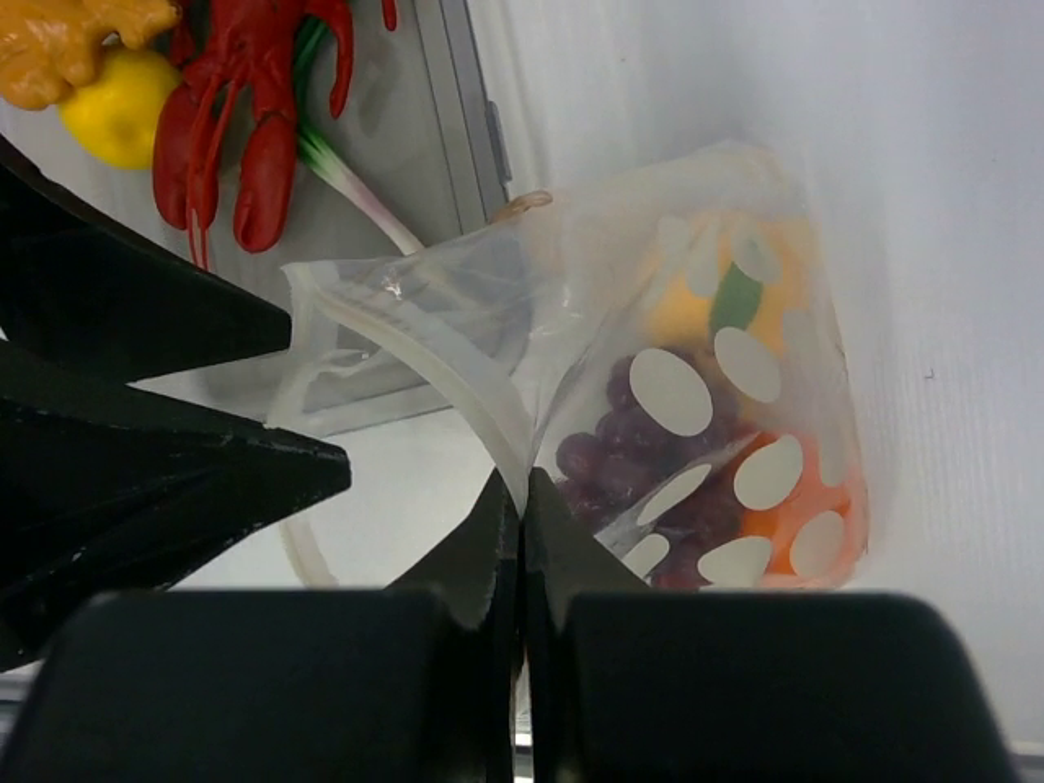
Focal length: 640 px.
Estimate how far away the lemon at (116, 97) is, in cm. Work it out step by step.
Real size ≈ 6.8 cm
Edges: (97, 156), (132, 51)
Size in the image = √((132 − 97)² + (156 − 51)²) = 111 px
Depth = focal length × real size / size in the image = 640 × 6.8 / 111 = 39.2 cm
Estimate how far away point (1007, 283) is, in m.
0.307
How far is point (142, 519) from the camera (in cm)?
14.1
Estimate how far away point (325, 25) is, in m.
0.382
